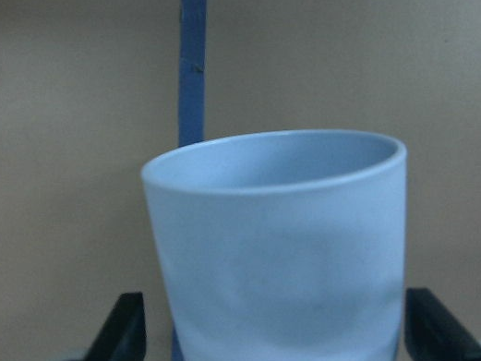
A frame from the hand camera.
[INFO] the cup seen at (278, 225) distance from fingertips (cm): 3.9
